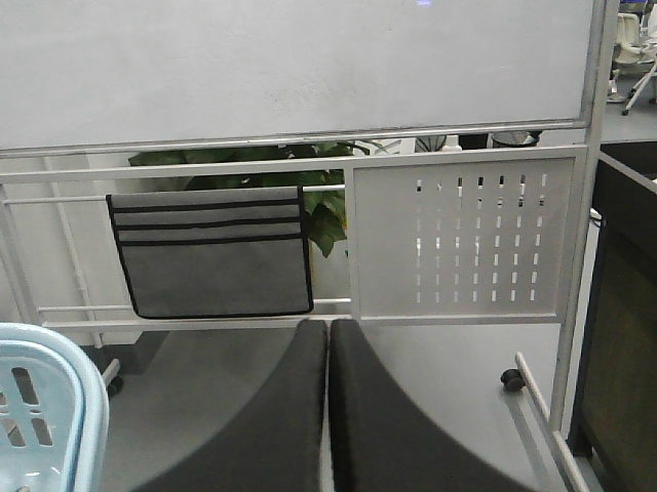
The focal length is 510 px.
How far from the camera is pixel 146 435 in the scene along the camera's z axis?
4.594 ft

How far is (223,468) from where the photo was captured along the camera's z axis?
62 mm

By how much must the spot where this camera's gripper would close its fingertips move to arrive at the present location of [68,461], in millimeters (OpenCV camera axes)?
(-115, 73, 107)

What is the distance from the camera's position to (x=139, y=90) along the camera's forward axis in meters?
0.95

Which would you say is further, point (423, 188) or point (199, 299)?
point (199, 299)

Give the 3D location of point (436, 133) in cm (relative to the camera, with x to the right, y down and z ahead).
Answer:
(20.7, -18.4, 94.7)

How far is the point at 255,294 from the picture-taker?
3.591 ft

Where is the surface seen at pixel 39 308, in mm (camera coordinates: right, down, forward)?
(-661, 176, 1181)

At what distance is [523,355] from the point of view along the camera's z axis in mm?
1588

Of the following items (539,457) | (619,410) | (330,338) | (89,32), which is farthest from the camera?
(539,457)

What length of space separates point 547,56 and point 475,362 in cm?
99.1

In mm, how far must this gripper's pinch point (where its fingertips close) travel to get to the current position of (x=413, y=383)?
1471

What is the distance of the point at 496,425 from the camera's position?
1329mm

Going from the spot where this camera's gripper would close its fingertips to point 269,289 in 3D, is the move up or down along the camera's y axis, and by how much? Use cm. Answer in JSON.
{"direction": "down", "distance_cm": 9.4}

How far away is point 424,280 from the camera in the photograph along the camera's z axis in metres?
1.07

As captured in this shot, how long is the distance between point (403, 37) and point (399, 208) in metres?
0.32

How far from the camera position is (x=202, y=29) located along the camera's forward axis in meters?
0.90

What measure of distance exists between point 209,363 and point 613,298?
1.20 metres

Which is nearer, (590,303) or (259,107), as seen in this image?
(259,107)

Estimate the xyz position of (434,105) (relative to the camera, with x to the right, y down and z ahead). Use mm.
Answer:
(199, -233, 931)

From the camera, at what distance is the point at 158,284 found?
110.4cm

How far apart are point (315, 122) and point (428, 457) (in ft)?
3.03

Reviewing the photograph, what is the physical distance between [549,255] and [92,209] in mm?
1183

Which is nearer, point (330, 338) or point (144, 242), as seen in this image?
point (330, 338)

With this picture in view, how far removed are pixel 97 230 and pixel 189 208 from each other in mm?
569

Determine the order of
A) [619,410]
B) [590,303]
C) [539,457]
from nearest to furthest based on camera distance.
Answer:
[619,410] < [590,303] < [539,457]

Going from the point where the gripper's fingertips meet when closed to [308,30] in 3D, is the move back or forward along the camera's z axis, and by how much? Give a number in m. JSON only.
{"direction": "forward", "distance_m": 0.774}
